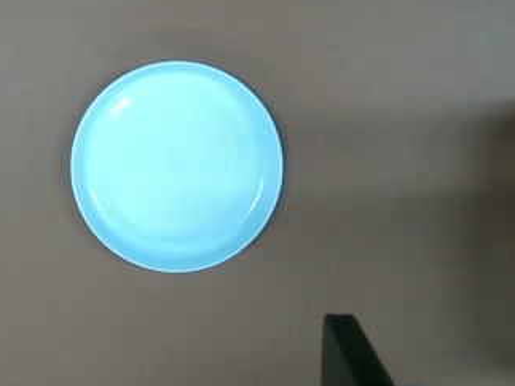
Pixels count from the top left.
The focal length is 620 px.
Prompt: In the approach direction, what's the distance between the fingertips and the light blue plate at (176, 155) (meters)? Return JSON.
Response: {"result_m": 0.393}

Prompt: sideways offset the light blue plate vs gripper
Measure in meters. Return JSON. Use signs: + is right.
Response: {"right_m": 0.007}

